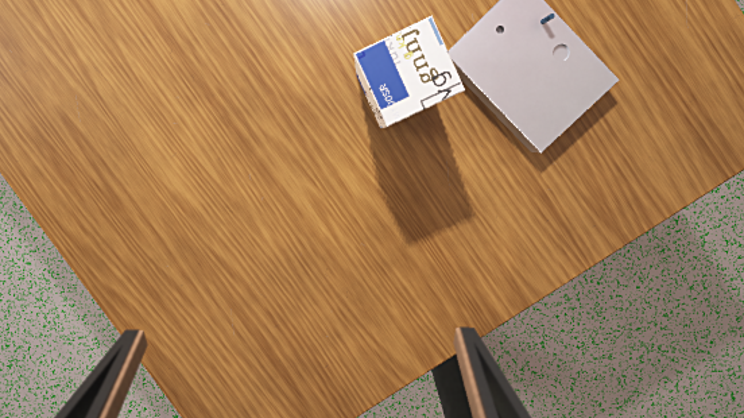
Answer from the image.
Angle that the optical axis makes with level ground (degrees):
81
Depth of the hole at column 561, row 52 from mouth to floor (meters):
0.004
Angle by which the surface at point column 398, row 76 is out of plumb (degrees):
90
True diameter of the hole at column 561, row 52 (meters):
0.014
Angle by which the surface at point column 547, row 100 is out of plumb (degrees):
90
